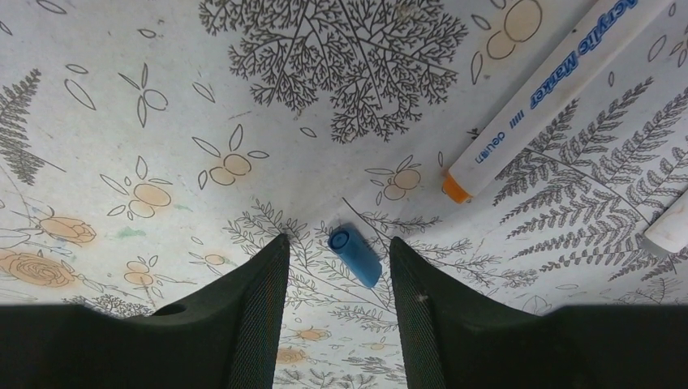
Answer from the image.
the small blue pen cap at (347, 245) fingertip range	0.7 cm
